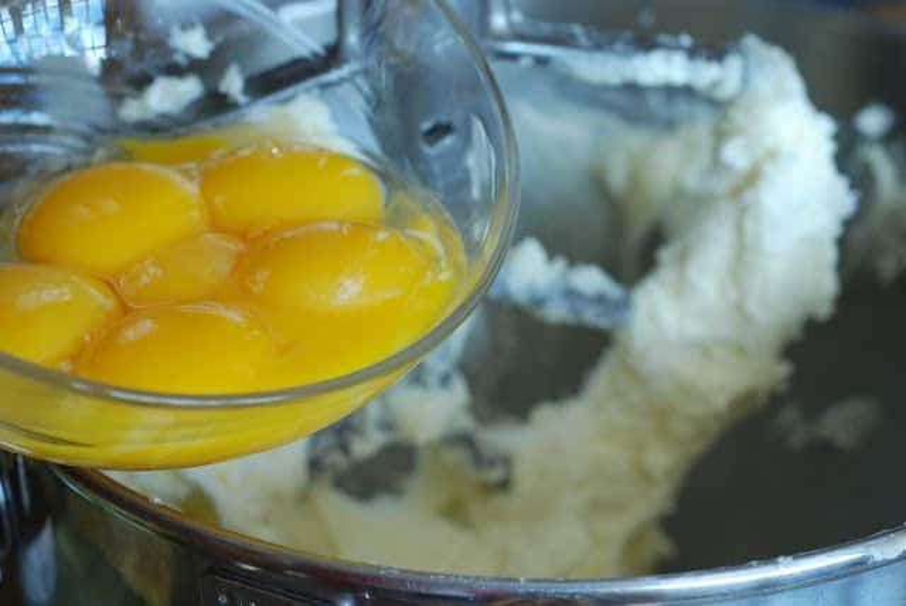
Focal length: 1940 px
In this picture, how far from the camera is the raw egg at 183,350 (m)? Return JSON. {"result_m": 0.370}
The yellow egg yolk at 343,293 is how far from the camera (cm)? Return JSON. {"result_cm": 38.9}
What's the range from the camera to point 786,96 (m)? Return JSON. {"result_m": 0.546}
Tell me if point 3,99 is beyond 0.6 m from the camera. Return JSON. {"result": false}
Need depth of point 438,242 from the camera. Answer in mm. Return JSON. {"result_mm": 418}
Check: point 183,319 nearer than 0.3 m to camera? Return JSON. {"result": false}
